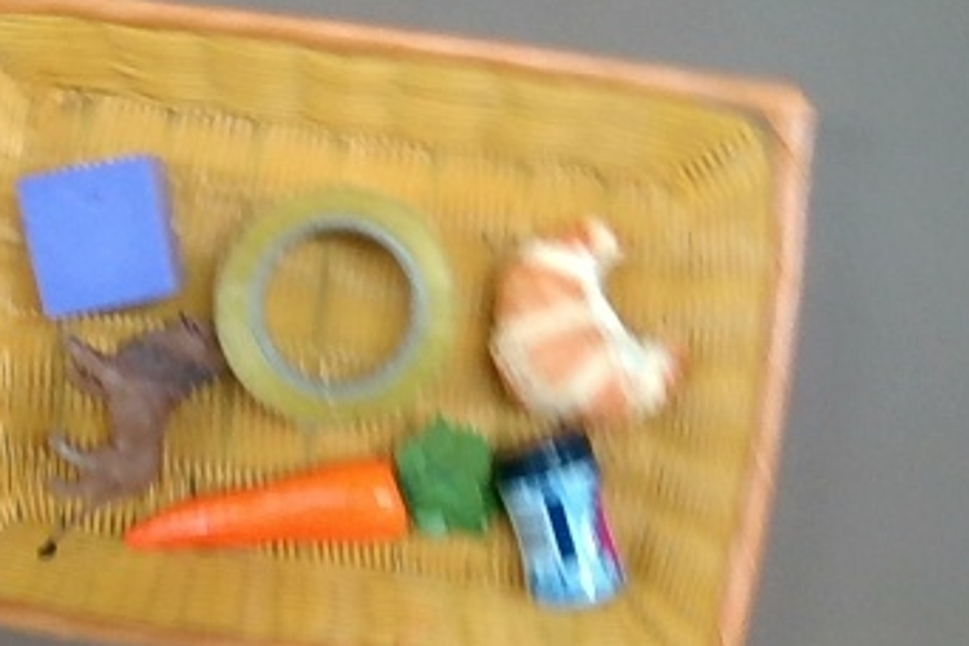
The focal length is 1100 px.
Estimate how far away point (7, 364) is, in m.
0.542
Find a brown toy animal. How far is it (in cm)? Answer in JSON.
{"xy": [168, 364], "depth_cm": 53.0}
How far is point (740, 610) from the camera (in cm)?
50.6
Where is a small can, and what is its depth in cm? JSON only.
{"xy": [565, 542], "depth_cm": 51.6}
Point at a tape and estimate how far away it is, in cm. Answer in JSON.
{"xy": [313, 400], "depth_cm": 53.1}
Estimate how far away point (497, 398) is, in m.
0.550
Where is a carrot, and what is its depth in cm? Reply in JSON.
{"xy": [349, 500], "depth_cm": 52.8}
